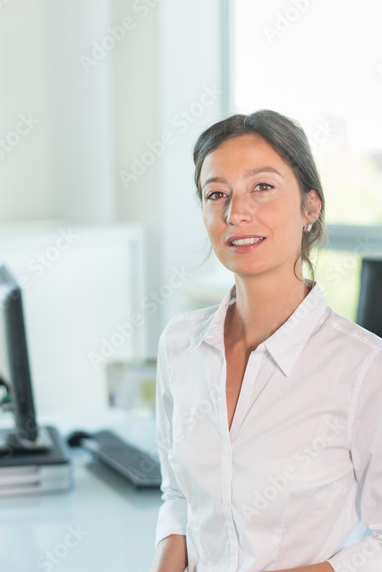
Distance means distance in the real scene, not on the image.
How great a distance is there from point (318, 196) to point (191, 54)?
8.27ft

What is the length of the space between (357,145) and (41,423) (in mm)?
1753

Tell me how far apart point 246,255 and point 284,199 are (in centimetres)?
10

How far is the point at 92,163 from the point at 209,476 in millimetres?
2811

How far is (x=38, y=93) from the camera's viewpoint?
3.77m

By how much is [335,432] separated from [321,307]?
0.67 feet

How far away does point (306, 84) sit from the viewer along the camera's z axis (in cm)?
351

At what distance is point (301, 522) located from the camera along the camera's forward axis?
116 centimetres

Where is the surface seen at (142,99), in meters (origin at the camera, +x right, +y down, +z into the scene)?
(-0.21, -0.80, 3.69)

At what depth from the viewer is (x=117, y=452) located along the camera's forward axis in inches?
78.9

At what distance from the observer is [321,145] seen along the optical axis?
3415 mm

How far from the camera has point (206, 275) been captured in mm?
3905

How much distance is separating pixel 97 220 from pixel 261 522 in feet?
9.31

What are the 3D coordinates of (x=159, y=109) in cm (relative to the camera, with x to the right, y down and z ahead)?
(-13, -74, 362)

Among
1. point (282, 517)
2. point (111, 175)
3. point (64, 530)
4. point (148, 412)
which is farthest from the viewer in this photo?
point (111, 175)

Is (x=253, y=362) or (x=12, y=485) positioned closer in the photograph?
(x=253, y=362)

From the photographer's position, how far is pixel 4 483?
6.14 feet

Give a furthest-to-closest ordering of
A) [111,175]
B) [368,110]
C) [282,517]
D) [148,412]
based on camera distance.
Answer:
[111,175]
[368,110]
[148,412]
[282,517]

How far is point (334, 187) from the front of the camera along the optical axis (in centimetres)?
342

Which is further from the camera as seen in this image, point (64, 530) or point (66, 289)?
point (66, 289)

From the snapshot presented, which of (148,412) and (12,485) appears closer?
(12,485)

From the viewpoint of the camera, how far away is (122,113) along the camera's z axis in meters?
3.78

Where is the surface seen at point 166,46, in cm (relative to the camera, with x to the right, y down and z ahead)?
(-10, -100, 359)
